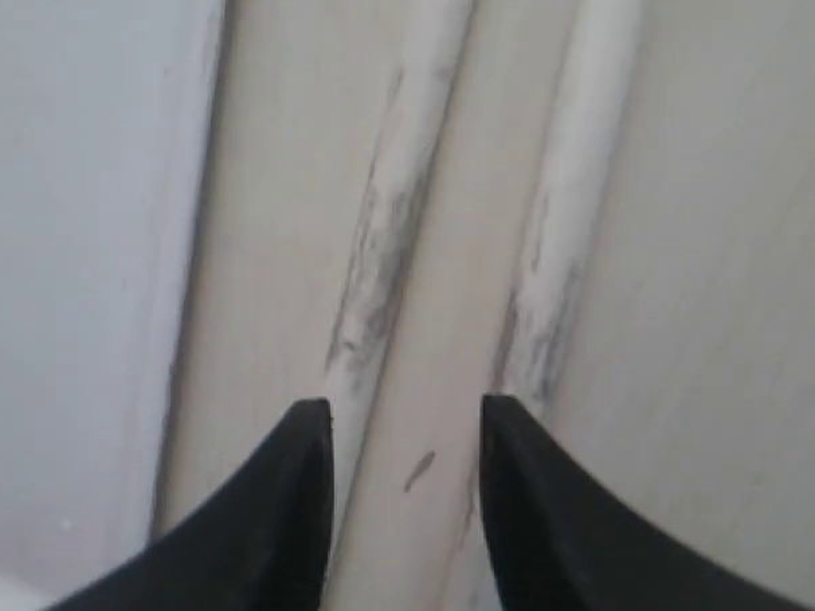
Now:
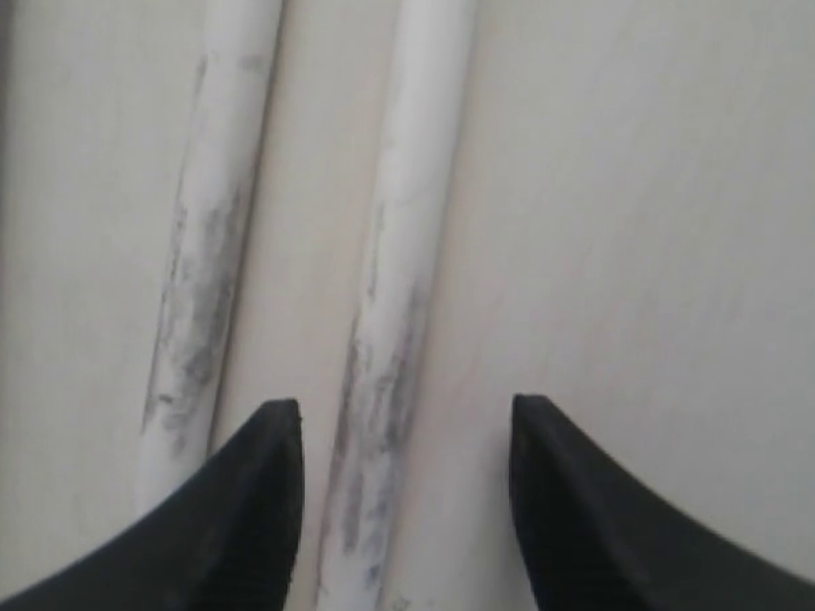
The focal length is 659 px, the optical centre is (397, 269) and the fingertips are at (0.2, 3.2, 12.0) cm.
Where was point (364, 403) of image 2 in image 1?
[521, 357]
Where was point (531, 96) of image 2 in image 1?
[685, 102]
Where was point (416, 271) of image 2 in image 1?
[575, 249]
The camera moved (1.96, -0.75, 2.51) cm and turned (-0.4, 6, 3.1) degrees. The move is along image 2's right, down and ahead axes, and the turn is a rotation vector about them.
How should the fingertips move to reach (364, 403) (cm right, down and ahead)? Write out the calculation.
Same point in image 1: (521, 357)
Lens distortion: small
With the camera's turn undone = (521, 357) rotated by (0.4, -6, -3.1) degrees = (455, 346)
Shift in x = 455 - 364 = 91 px
Pixels from centre = 455 - 397 = 58 px
Depth = (focal length * move right - pixels from centre * move ahead) / shift = (659 * 1.96 - 58 * 2.51) / 91 = (1291.64 - 145.58) / 91 = 1146.06 / 91 = 12.6 cm
Right of the camera = (x - centre x) * depth / focal length = (364 - 397) * 12.6 / 659 = -0.6 cm
Down from the camera = (y - centre y) * depth / focal length = (403 - 269) * 12.6 / 659 = 2.6 cm
Offset = (right, down, depth) - fingertips = (-0.6, 2.6, 12.6) - (0.2, 3.2, 12.0) = (-0.8, -0.6, 0.6) cm
Would closing now pinch that exact spot? maybe
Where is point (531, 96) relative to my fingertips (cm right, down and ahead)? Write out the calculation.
Same point in image 1: (685, 102)
Lens distortion: small
With the camera's turn undone = (685, 102) rotated by (0.4, -6, -3.1) degrees = (598, 91)
Shift in x = 598 - 531 = 67 px
Pixels from centre = 598 - 397 = 201 px
Depth = (focal length * move right - pixels from centre * move ahead) / shift = (659 * 1.96 - 201 * 2.51) / 67 = (1291.64 - 504.51) / 67 = 787.13 / 67 = 11.7 cm
Right of the camera = (x - centre x) * depth / focal length = (531 - 397) * 11.7 / 659 = 2.4 cm
Down from the camera = (y - centre y) * depth / focal length = (96 - 269) * 11.7 / 659 = -3.1 cm
Offset = (right, down, depth) - fingertips = (2.4, -3.1, 11.7) - (0.2, 3.2, 12.0) = (2.2, -6.3, -0.3) cm
Would closing now pinch that exact spot? no
